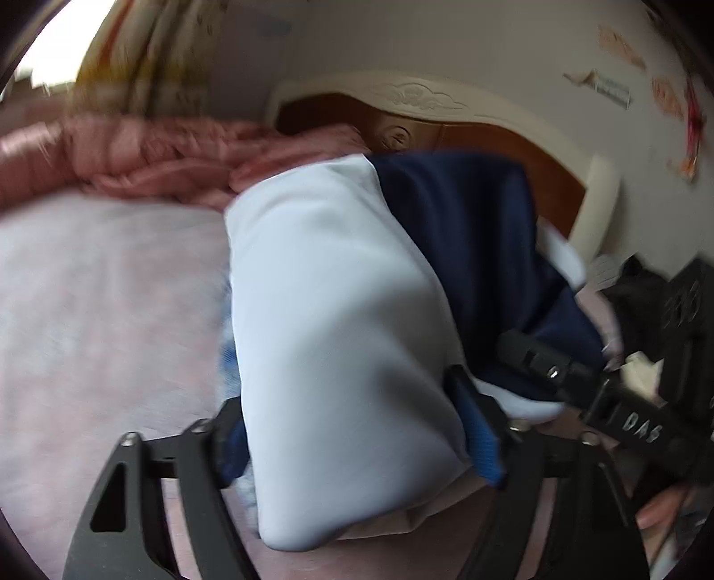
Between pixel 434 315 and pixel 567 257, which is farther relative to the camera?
pixel 567 257

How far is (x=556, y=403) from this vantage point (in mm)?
101

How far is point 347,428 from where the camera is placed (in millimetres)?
68

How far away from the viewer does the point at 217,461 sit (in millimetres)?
61

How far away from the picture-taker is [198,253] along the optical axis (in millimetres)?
321

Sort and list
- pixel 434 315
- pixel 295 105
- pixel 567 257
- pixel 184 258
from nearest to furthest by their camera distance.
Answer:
pixel 434 315, pixel 567 257, pixel 184 258, pixel 295 105

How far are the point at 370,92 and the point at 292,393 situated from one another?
1.090 meters

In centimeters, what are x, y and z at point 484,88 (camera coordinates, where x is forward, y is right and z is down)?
(63.0, 42.8, -69.4)

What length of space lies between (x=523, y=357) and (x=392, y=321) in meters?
0.077

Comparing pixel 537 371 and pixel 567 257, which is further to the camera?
pixel 567 257

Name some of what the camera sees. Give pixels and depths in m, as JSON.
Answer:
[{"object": "wooden headboard", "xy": [469, 134], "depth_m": 0.686}, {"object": "folded garment", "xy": [339, 321], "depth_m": 0.078}]

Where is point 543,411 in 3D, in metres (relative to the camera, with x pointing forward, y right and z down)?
(0.099, 0.089, 0.054)

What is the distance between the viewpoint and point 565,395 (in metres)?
0.096

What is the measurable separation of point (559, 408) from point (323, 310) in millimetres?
124

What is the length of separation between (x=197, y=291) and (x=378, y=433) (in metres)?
0.262

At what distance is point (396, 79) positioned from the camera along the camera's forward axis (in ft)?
2.472

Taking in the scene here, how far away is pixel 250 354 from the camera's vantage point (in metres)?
0.087

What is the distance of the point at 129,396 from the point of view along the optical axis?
0.135 meters
